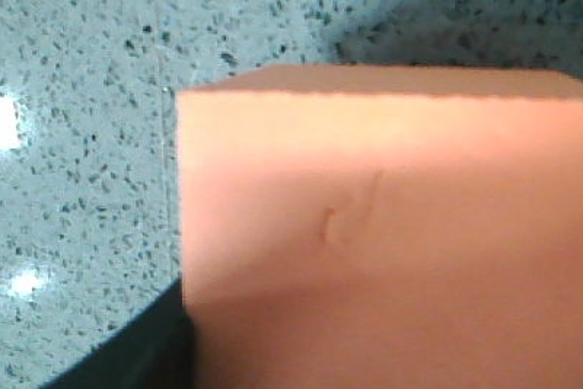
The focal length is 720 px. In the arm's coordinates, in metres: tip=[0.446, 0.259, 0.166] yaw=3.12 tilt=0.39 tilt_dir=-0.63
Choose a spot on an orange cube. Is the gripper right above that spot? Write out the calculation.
Orange cube: pixel (401, 273)
Where the gripper would land: (417, 308)
Error right in the picture ≈ 0.004 m
Error up in the picture ≈ 0.013 m
Picture right, in the arm's axes = (cos(yaw), sin(yaw)) = (cos(3.12), sin(3.12)) = (-1.000, 0.022)
Picture up, in the arm's axes = (-sin(yaw), cos(yaw)) = (-0.022, -1.000)
Move = error right · picture right + error up · picture up = 0.004 · (-1.000, 0.022) + 0.013 · (-0.022, -1.000) = (-0.004, -0.013) m
Target = tip + move = (0.446, 0.259) + (-0.004, -0.013) = (0.442, 0.246) m
Length of the move = √((-0.004)² + (-0.013)²) = 0.014 m
Lined up (within 0.02 m)? 0.014 < 0.02, so yes
